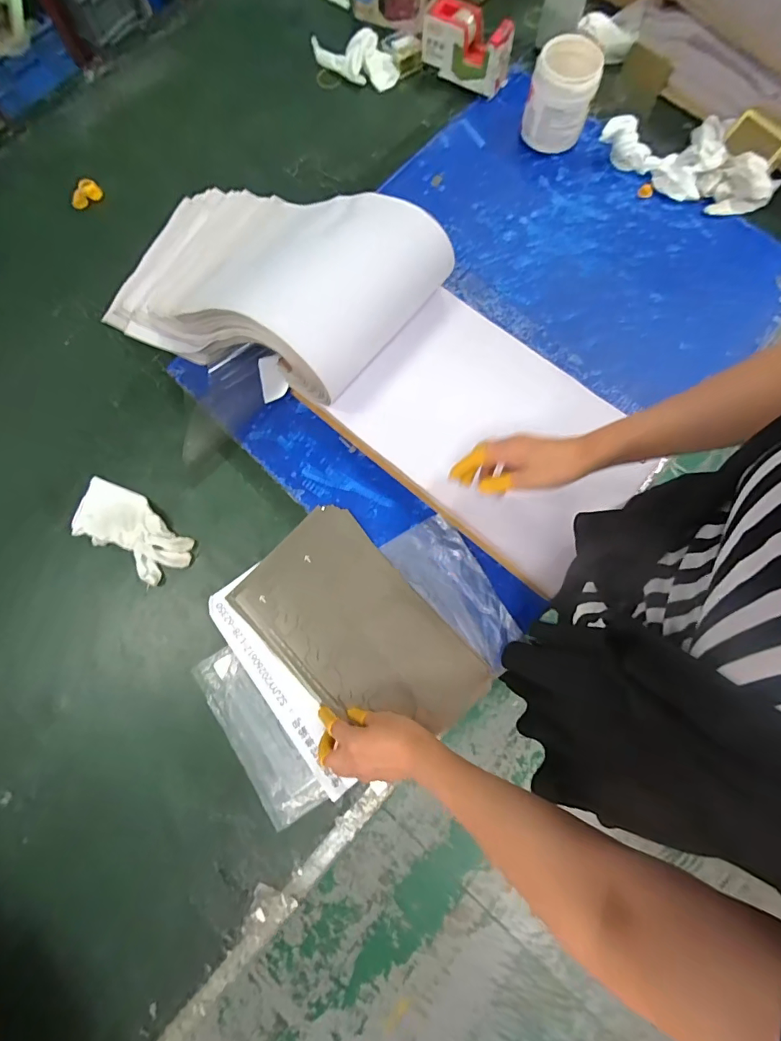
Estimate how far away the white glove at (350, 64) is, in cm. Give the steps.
Edges: (315, 60), (393, 60)
Physical size ≈ 13.3 cm
Apparent size = 393 − 315 = 78 px
Focal length ≈ 450 px
Distance from the camera = focal length × physical size ÷ apparent size = 450 × 13.3 ÷ 78 = 76.7 cm
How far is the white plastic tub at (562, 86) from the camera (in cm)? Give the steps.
Edges: (577, 33), (546, 154)
Physical size ≈ 19.4 cm
Apparent size = √((577 − 546)² + (154 − 33)²) = 125 px
Distance from the camera = focal length × physical size ÷ apparent size = 450 × 19.4 ÷ 125 = 69.8 cm
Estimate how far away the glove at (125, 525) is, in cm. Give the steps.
Edges: (83, 495), (188, 567)
Physical size ≈ 17.4 cm
Apparent size = √((188 − 83)² + (567 − 495)²) = 127 px
Distance from the camera = focal length × physical size ÷ apparent size = 450 × 17.4 ÷ 127 = 61.7 cm
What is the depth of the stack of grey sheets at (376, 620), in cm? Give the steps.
Edges: (278, 545), (446, 731)
Physical size ≈ 32.4 cm
Apparent size = √((446 − 278)² + (731 − 545)²) = 251 px
Distance from the camera = focal length × physical size ÷ apparent size = 450 × 32.4 ÷ 251 = 58.1 cm
